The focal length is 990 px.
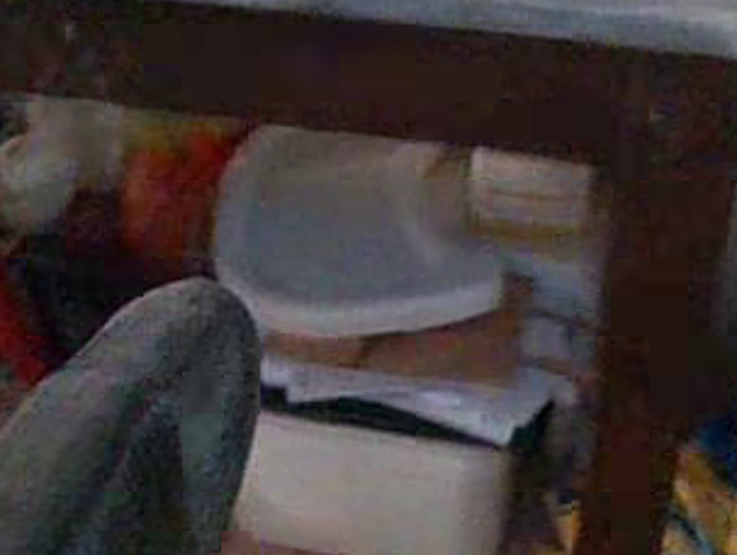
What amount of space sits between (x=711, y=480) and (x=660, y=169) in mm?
460

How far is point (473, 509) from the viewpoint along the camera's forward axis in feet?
3.08

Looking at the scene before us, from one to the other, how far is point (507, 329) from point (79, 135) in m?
0.56

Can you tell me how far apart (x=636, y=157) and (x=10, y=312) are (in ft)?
2.42

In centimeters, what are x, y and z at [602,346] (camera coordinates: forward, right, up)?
(55.9, 13.6, -4.0)

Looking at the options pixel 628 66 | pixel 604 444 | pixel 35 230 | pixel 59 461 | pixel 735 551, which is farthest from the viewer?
pixel 35 230

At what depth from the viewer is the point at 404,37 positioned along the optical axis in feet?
1.58

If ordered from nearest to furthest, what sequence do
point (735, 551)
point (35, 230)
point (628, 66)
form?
point (628, 66) → point (735, 551) → point (35, 230)

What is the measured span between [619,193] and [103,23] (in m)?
0.28

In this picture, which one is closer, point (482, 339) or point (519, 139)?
point (519, 139)

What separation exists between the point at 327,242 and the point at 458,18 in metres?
0.57

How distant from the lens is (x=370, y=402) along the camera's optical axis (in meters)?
0.91

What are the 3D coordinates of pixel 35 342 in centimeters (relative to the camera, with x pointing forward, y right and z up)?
(106.4, -34.1, -6.7)

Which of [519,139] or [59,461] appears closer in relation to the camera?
[59,461]

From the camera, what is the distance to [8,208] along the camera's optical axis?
1.12 m

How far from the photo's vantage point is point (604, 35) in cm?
44.6

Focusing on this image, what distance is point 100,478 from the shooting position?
2.73 inches

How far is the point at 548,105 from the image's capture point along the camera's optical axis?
486mm

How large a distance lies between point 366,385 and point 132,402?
0.83m

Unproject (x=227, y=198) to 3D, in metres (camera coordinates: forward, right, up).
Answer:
(1.075, -0.148, 0.084)

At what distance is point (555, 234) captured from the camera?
1014 mm

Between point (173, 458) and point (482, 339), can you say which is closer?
point (173, 458)

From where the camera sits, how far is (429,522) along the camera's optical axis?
97.1 cm
